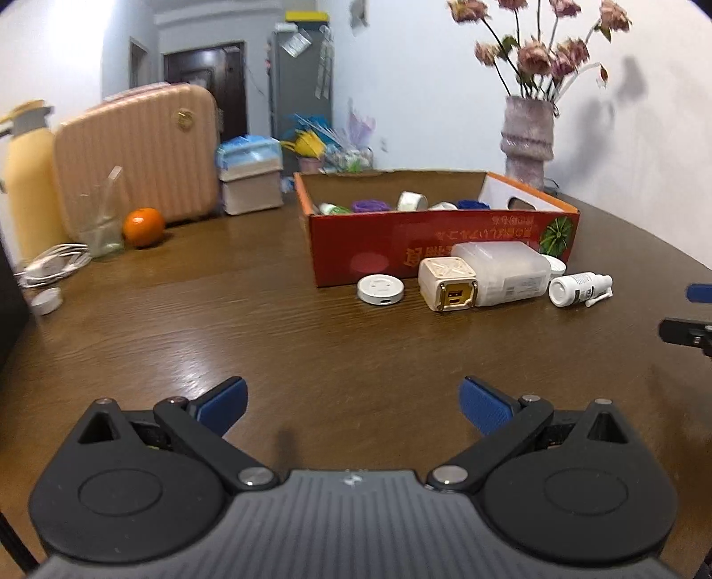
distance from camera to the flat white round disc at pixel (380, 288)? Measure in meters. Around 0.290 m.
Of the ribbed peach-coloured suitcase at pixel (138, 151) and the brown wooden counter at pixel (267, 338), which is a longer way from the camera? The ribbed peach-coloured suitcase.
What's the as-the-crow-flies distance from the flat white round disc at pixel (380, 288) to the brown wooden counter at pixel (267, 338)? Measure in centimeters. Around 10.7 cm.
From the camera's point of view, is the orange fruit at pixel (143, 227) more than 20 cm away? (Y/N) Y.
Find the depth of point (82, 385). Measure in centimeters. Around 18.8 cm.
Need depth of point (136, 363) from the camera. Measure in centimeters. Around 21.6 cm.
